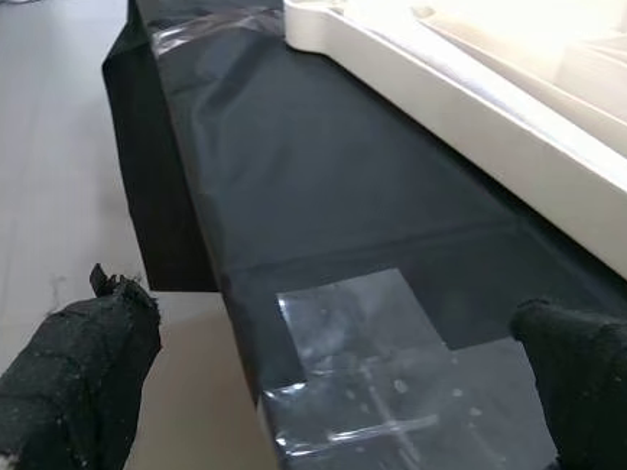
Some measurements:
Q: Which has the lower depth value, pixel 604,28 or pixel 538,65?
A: Pixel 538,65
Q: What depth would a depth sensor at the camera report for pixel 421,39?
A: About 383 millimetres
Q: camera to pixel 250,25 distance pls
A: About 517 millimetres
